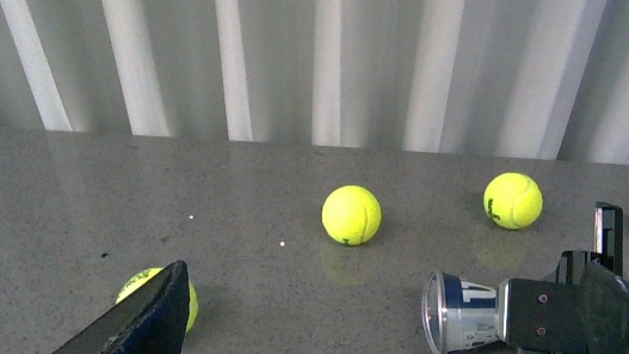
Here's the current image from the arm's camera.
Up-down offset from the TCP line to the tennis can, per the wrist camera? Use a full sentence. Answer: The vertical component of the tennis can's offset from the gripper axis, in the wrist image, is 21.4 cm down.
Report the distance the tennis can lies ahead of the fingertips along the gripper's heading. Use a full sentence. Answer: Only counting the approach direction, the tennis can is forward of the fingertip plane by 20.2 cm.
